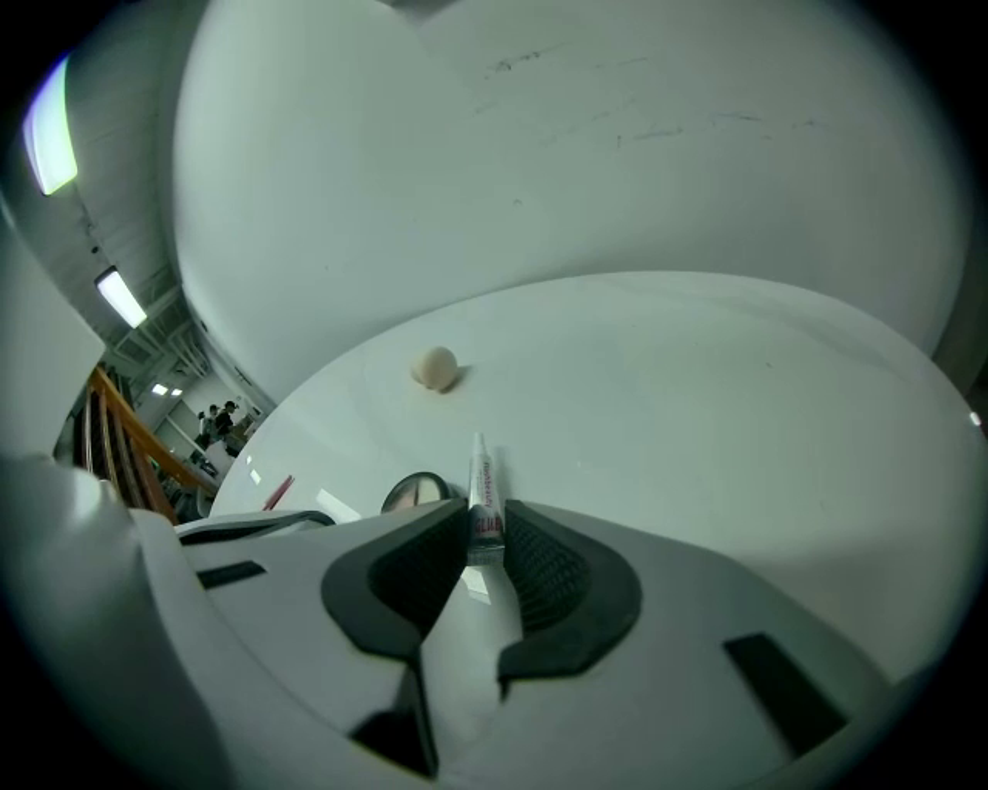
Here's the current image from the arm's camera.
- Set the gripper width for the beige sponge: how wide is it?
Options: 24 centimetres | 4 centimetres | 13 centimetres | 8 centimetres
- 4 centimetres
- Calculate the distance from the small round compact at (412, 494) to the thin white tube at (485, 491).
Options: 5 centimetres | 9 centimetres
- 5 centimetres
- which is nearer, the beige sponge or the small round compact
Options: the small round compact | the beige sponge
- the small round compact
